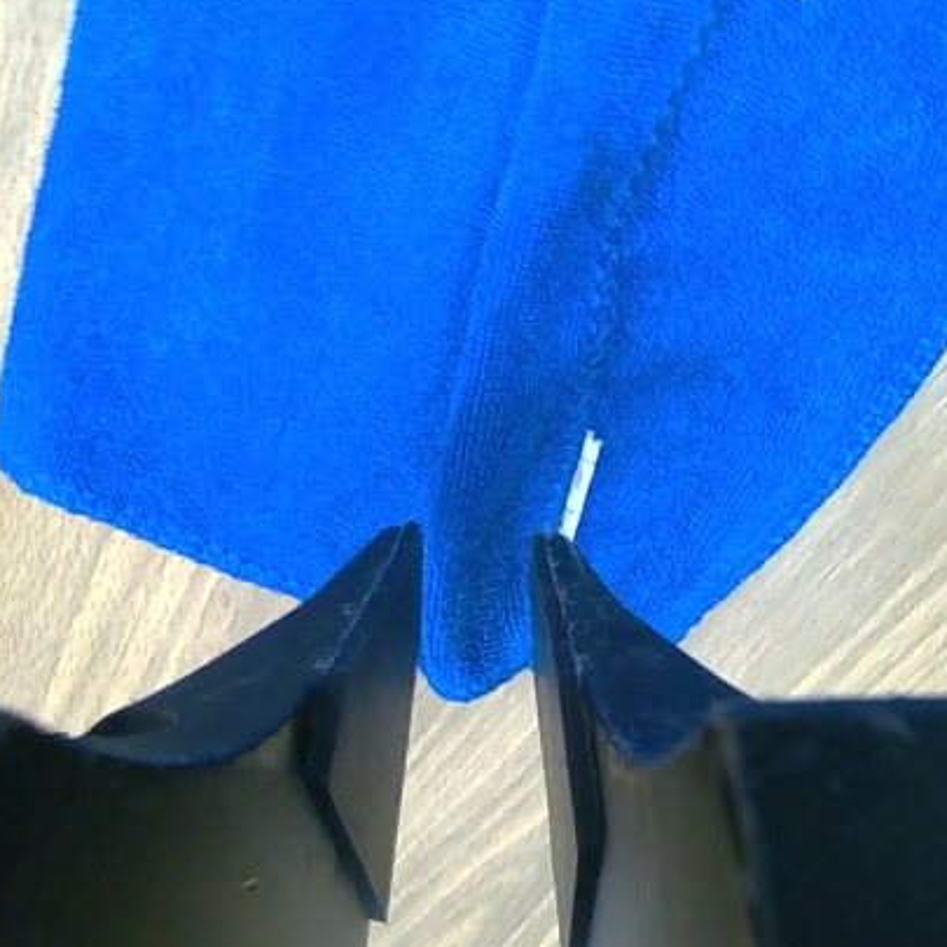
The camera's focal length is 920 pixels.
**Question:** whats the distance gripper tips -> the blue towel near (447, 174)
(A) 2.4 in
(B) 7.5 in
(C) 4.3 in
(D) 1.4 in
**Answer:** A

